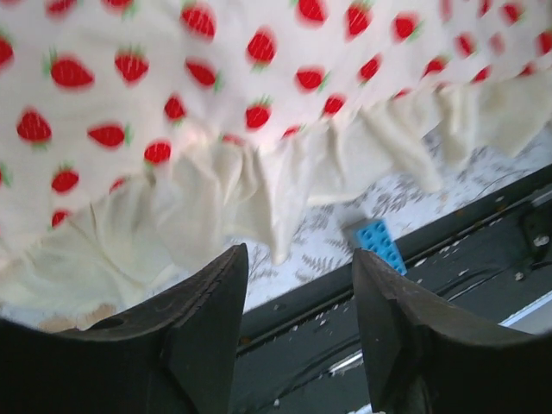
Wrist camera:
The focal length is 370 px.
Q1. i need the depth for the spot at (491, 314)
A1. I'd say 0.429 meters.

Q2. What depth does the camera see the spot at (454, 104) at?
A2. Around 0.270 meters.

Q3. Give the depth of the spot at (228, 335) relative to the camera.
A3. Its depth is about 0.106 meters.

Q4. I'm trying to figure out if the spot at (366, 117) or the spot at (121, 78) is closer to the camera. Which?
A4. Looks like the spot at (121, 78).

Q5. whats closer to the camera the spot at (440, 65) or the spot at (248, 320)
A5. The closer one is the spot at (440, 65).

